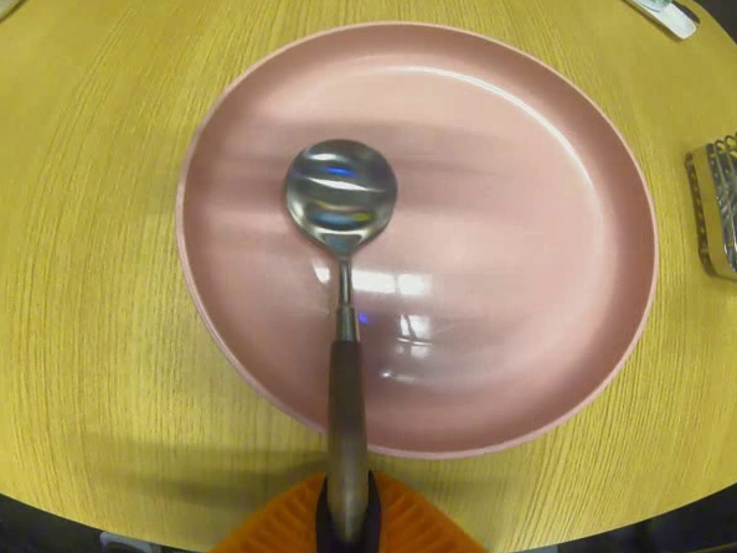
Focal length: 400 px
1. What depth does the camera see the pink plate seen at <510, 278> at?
0.162 metres.
